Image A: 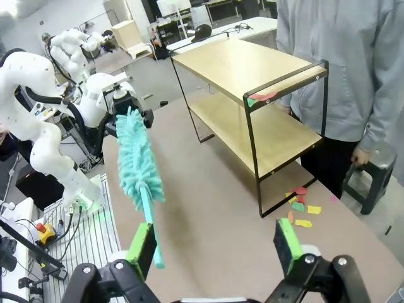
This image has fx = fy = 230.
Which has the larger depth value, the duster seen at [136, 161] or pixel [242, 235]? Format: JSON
{"value": "pixel [242, 235]"}
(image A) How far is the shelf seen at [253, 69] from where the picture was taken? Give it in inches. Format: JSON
{"value_in": 17.5}
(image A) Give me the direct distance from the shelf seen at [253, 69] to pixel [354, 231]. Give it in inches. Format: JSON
{"value_in": 18.2}
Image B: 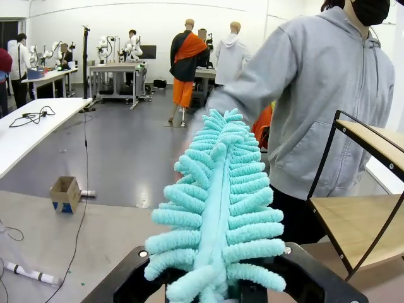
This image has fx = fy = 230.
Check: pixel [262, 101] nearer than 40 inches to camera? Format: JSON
{"value": true}
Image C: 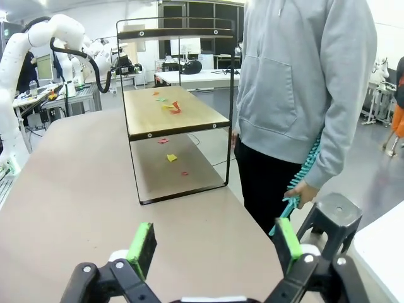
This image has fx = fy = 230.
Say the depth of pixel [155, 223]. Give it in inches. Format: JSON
{"value_in": 16.8}
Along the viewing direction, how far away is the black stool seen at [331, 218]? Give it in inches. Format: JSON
{"value_in": 38.9}
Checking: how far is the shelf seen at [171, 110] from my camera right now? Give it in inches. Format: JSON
{"value_in": 20.5}
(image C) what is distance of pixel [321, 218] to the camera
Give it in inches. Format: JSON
{"value_in": 41.0}
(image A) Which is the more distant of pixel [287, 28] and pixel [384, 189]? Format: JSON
{"value": "pixel [384, 189]"}
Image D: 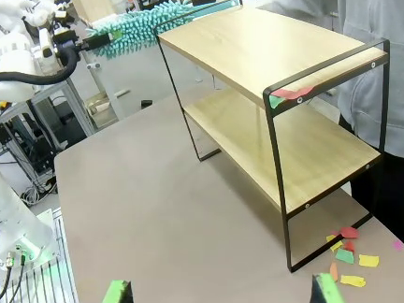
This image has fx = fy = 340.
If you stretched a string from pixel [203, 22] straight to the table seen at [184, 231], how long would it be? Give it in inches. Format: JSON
{"value_in": 17.0}
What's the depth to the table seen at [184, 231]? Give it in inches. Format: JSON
{"value_in": 27.6}
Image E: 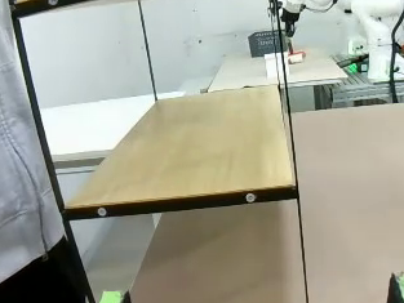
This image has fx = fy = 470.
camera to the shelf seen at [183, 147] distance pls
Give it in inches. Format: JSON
{"value_in": 19.6}
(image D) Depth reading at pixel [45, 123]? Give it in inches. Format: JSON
{"value_in": 89.8}
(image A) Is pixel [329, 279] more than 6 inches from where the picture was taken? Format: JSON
{"value": false}
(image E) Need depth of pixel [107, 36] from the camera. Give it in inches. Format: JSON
{"value_in": 131.9}
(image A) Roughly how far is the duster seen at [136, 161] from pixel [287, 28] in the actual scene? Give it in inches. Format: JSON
{"value_in": 28.2}
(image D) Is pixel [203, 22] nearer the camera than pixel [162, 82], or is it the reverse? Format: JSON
{"value": "pixel [203, 22]"}
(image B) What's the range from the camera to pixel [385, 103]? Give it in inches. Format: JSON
{"value_in": 21.0}
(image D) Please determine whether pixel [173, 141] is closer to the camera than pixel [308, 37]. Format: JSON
{"value": false}
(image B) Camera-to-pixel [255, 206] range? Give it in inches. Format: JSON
{"value_in": 4.4}
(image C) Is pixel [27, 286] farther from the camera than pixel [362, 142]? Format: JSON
{"value": false}
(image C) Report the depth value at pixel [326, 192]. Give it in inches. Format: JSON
{"value_in": 70.6}
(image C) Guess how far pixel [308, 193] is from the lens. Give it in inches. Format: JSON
{"value_in": 23.9}
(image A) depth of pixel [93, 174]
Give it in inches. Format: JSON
{"value_in": 92.9}
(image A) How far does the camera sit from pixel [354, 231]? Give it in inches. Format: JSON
{"value_in": 18.2}
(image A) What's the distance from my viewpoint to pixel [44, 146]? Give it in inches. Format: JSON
{"value_in": 28.0}
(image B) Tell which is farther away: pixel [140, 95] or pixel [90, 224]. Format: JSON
{"value": "pixel [140, 95]"}
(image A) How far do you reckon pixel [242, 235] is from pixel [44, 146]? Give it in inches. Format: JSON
{"value_in": 29.2}
